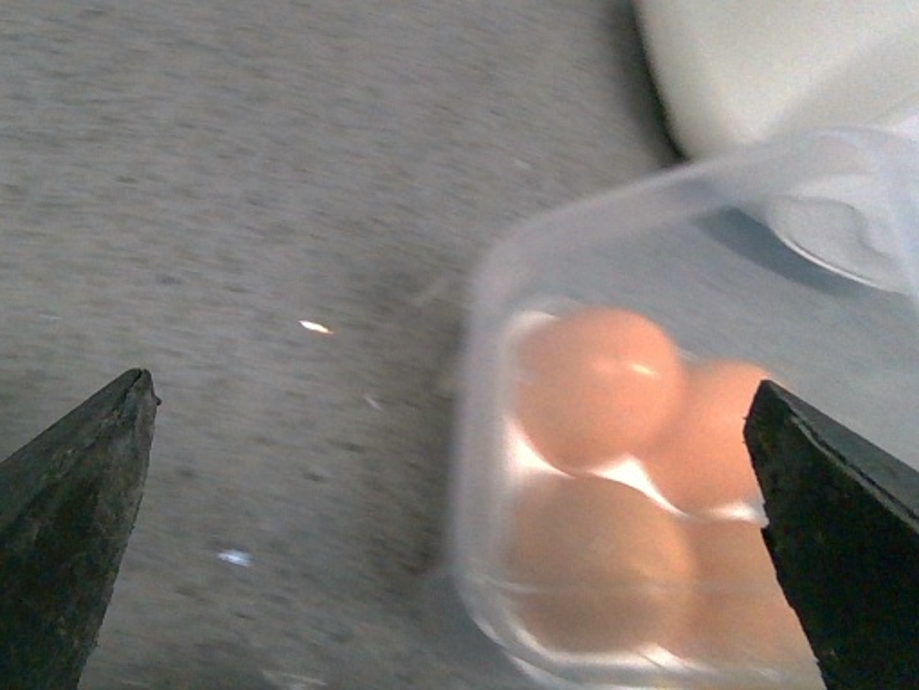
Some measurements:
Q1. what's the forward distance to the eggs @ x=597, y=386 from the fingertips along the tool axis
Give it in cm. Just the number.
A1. 5.6

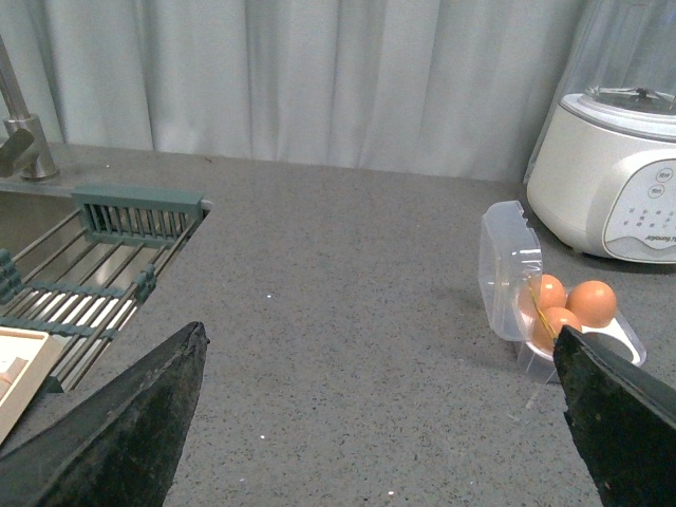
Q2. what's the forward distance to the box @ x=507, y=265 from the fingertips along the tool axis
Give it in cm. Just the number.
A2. 19.1

